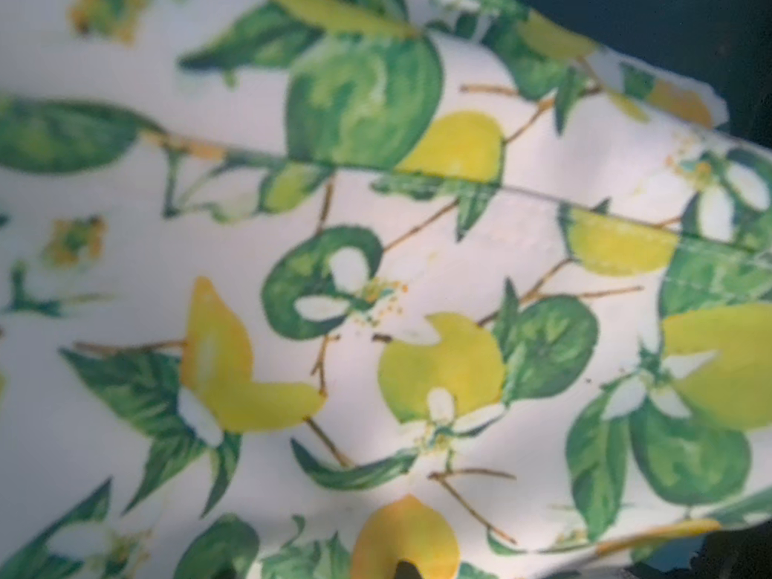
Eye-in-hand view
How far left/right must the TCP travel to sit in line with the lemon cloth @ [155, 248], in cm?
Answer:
2.2 cm left or so.
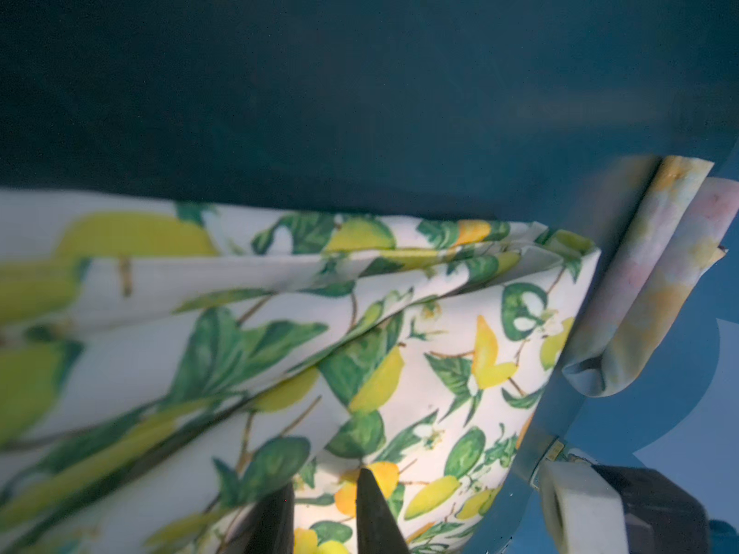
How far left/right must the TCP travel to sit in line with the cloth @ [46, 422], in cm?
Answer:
4.8 cm left or so.
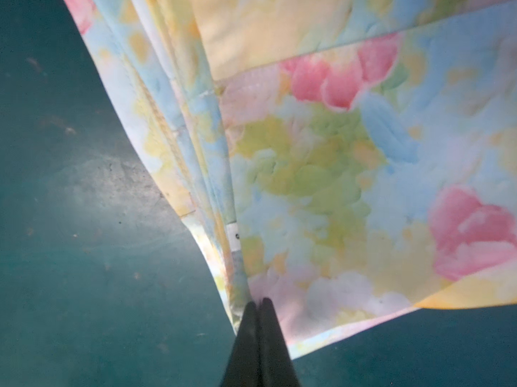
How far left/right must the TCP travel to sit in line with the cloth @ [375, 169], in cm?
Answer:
4.9 cm right or so.
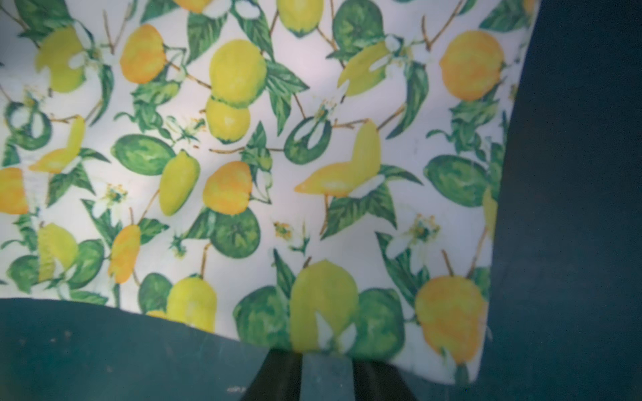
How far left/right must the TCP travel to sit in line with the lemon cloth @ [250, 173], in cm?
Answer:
3.8 cm left or so.
